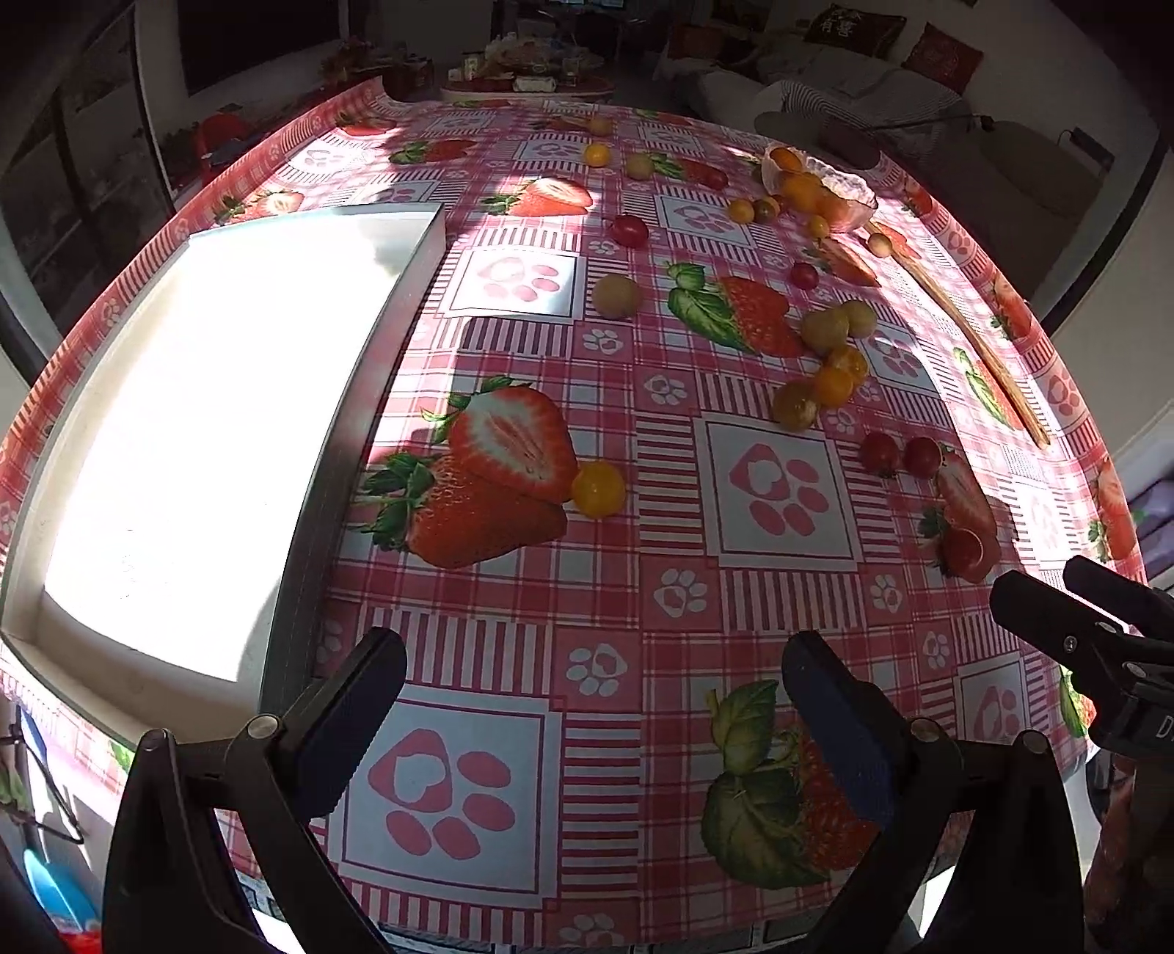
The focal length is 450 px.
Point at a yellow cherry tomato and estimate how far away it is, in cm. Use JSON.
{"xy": [596, 492], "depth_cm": 15.6}
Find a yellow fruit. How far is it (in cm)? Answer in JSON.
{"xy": [792, 405], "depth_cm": 18.4}
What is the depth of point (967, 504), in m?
0.195
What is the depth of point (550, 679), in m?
0.136
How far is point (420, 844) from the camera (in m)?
0.104
